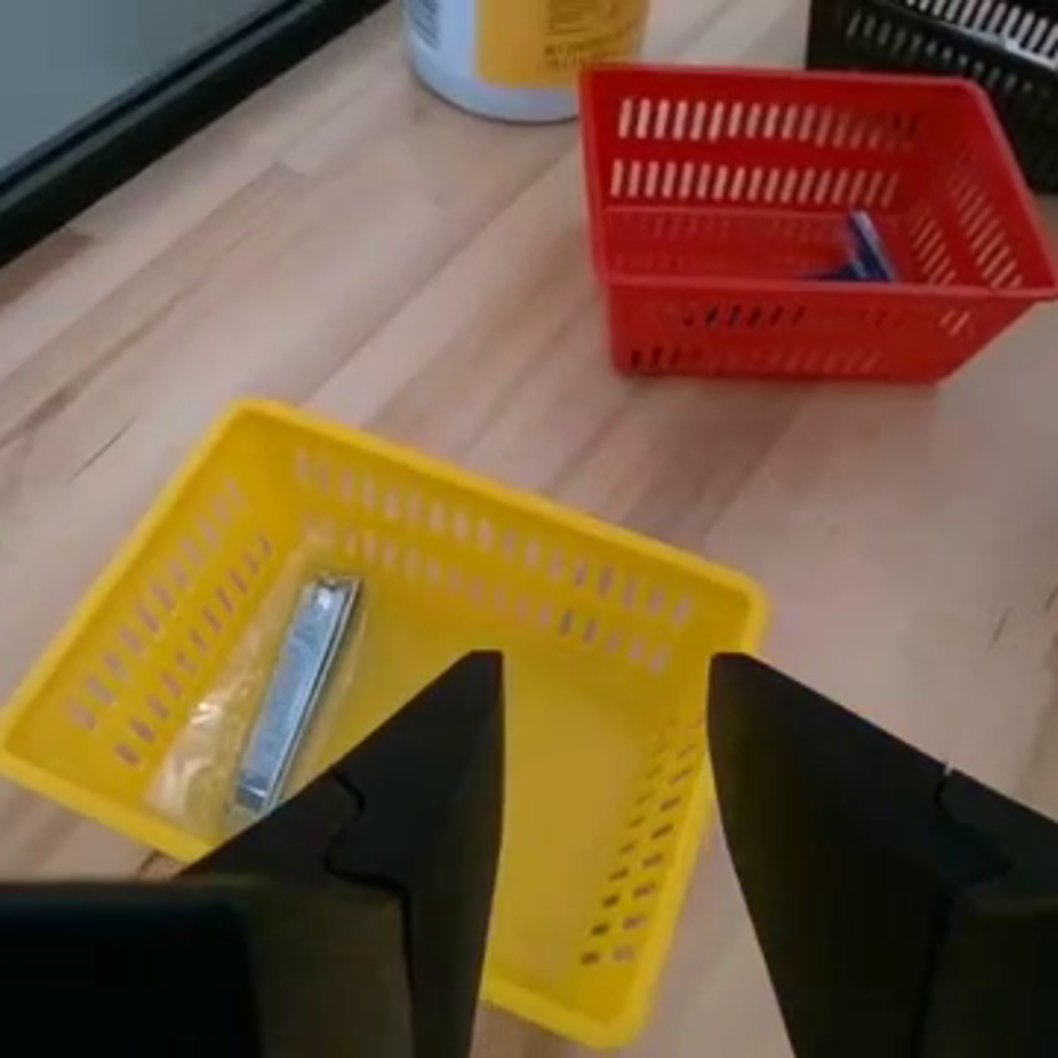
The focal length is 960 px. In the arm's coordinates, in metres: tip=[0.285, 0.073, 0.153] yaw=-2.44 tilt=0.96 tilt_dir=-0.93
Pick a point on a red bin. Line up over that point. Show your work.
Red bin: at (742, 160)
Where the gripper would land: (518, 973)
Offset right in the picture: about 0.084 m
Offset up in the picture: about 0.289 m
Picture right, in the arm's axes = (cos(yaw), sin(yaw)) = (cos(-2.44), sin(-2.44)) = (-0.764, -0.645)
Picture up, in the arm's axes = (-sin(yaw), cos(yaw)) = (0.645, -0.764)
Move = offset right * picture right + offset up * picture up = 0.084 * (-0.764, -0.645) + 0.289 * (0.645, -0.764) = (0.122, -0.275) m
Goal = tip + move = (0.285, 0.073) + (0.122, -0.275) = (0.407, -0.202) m
Length of the move = sqrt(0.122^2 + (-0.275)^2) = 0.301 m
Lined up before the move (within 0.02 m)? 0.301 >= 0.02, so no
